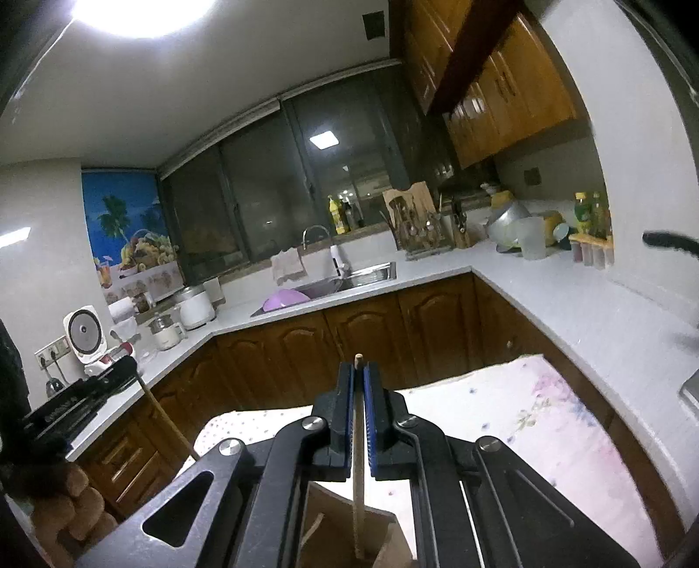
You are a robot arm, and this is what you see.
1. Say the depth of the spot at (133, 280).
approximately 4.9 ft
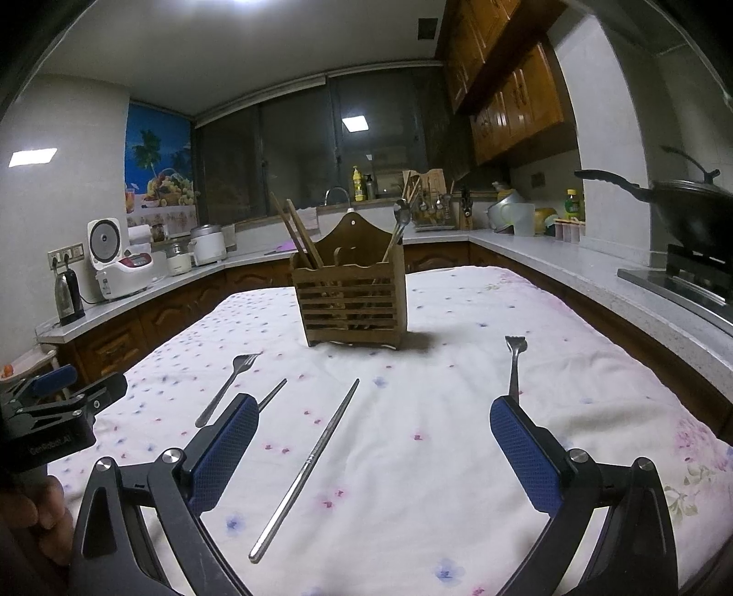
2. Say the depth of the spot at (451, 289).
approximately 2.0 ft
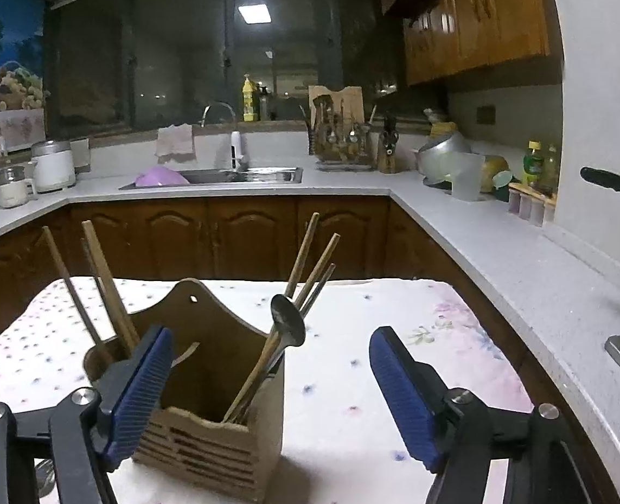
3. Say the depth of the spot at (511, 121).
approximately 3.8 ft
